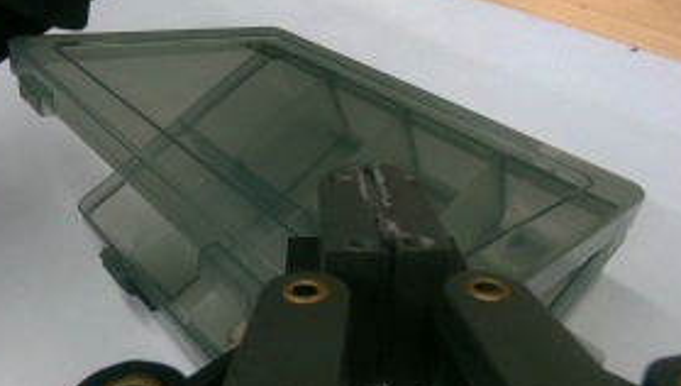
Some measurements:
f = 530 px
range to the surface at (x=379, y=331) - 84 mm
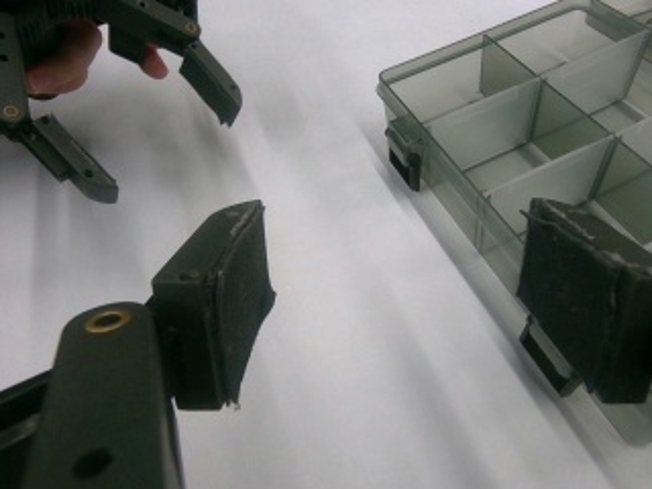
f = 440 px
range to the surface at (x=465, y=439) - 159 mm
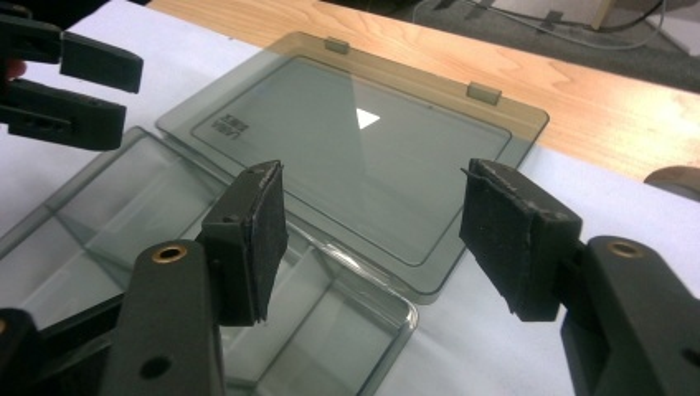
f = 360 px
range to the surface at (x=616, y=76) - 251 mm
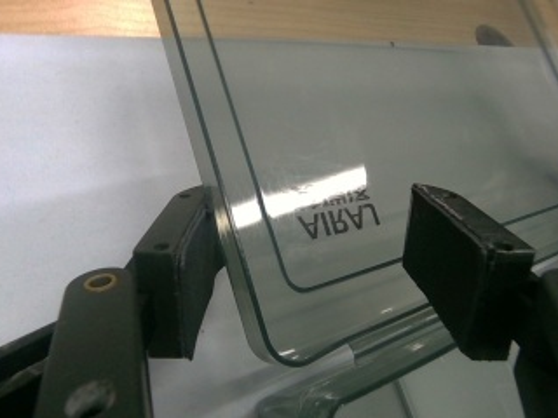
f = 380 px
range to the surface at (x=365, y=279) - 116 mm
